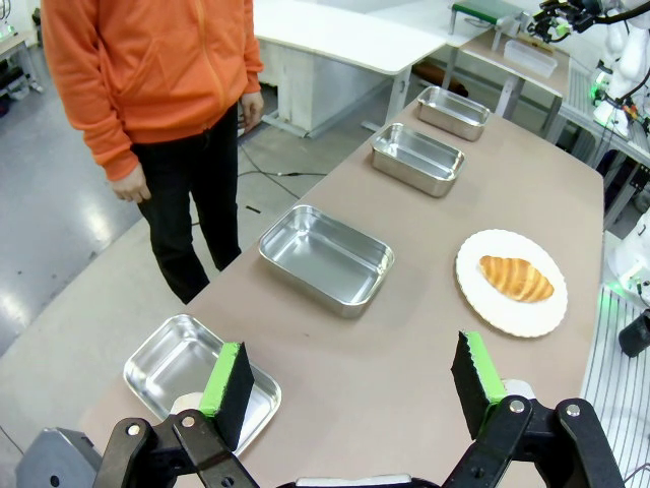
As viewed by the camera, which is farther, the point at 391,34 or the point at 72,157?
the point at 72,157

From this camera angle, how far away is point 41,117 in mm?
2412

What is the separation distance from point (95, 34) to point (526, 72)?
5.426 feet

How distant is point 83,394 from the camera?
3.894ft

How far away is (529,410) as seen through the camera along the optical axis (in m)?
0.087

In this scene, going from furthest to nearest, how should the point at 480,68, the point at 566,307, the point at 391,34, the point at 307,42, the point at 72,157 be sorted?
the point at 480,68 → the point at 72,157 → the point at 391,34 → the point at 307,42 → the point at 566,307

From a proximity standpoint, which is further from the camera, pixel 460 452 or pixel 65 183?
pixel 65 183

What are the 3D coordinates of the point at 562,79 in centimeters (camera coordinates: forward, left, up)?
(142.9, -118.4, 84.5)

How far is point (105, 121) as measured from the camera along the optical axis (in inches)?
22.46

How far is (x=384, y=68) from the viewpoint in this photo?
3.614 feet

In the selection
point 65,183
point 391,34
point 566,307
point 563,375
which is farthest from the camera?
point 65,183

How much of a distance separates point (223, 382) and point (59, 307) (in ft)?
5.847

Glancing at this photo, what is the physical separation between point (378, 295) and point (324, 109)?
1909 millimetres

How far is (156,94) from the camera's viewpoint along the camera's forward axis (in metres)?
0.600

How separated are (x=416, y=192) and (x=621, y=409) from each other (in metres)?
0.682

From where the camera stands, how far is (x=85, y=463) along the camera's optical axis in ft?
2.157

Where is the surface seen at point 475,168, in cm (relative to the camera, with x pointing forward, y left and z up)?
(78.8, -34.8, 18.7)

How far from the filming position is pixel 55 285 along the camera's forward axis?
1.466m

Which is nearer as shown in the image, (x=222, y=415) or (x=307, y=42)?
(x=222, y=415)

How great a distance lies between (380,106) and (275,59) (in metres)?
0.936

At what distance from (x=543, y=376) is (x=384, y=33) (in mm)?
1419

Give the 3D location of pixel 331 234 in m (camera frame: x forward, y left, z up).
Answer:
(0.586, -0.011, 0.024)

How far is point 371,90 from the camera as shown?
8.368 feet
